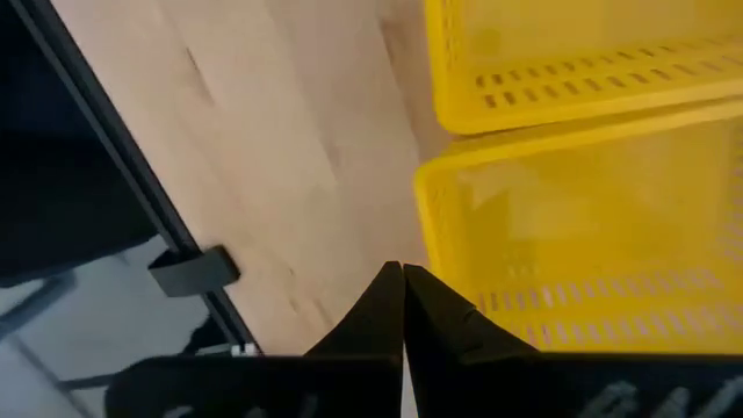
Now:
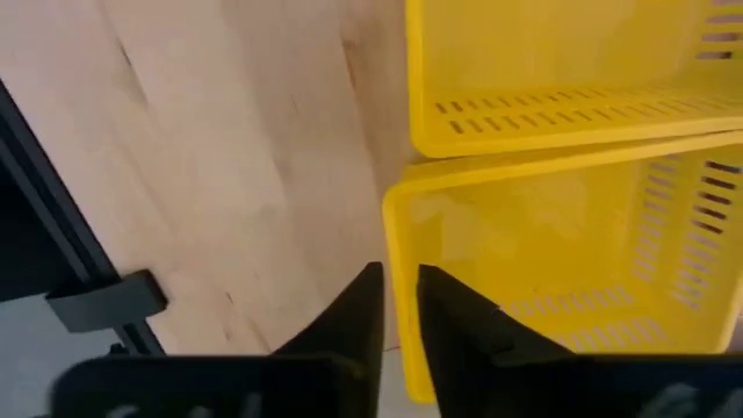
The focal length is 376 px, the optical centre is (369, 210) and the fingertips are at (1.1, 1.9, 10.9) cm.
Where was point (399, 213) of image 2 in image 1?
[431, 192]
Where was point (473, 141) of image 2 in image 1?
[504, 114]
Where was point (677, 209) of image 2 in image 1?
out of view
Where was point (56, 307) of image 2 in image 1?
[155, 275]
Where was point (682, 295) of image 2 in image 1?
out of view
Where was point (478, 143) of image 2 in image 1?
[509, 116]
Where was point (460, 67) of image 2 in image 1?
[499, 38]
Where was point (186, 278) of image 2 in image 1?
[253, 252]
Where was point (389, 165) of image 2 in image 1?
[433, 143]
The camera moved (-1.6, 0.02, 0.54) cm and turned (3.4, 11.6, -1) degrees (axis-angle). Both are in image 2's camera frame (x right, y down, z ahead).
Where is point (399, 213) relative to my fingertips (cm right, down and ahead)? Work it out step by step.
Match in image 1: (431, 192)
Lens distortion: small
Corrected for the turn = (431, 192) rotated by (-3.4, -11.6, 1) degrees = (354, 215)
Disparity in x = 354 - 399 = -45 px
Pixels from centre = 354 - 369 = -15 px
Depth = (focal length * move right - pixels from centre * move ahead) / disparity = (376 * (-1.6) - (-15) * 0.54) / (-45) = (-601.6 - (-8.1)) / (-45) = -593.5 / (-45) = 13.2 cm
Right of the camera = (x - centre x) * depth / focal length = (399 - 369) * 13.2 / 376 = 1.1 cm
Down from the camera = (y - centre y) * depth / focal length = (213 - 210) * 13.2 / 376 = 0.1 cm
Offset = (right, down, depth) - fingertips = (1.1, 0.1, 13.2) - (1.1, 1.9, 10.9) = (0.0, -1.8, 2.3) cm
Would the fingertips close on that exact spot? no
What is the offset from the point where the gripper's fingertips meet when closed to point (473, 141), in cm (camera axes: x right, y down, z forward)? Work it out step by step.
Match in image 1: (504, 114)
Lens distortion: small
Corrected for the turn = (504, 114) rotated by (-3.4, -11.6, 1) degrees = (423, 143)
Disparity in x = 423 - 473 = -50 px
Pixels from centre = 423 - 369 = 54 px
Depth = (focal length * move right - pixels from centre * move ahead) / disparity = (376 * (-1.6) - 54 * 0.54) / (-50) = (-601.6 - 29.16) / (-50) = -630.76 / (-50) = 12.6 cm
Right of the camera = (x - centre x) * depth / focal length = (473 - 369) * 12.6 / 376 = 3.5 cm
Down from the camera = (y - centre y) * depth / focal length = (141 - 210) * 12.6 / 376 = -2.3 cm
Offset = (right, down, depth) - fingertips = (3.5, -2.3, 12.6) - (1.1, 1.9, 10.9) = (2.4, -4.2, 1.7) cm
Would the fingertips close on that exact spot? no
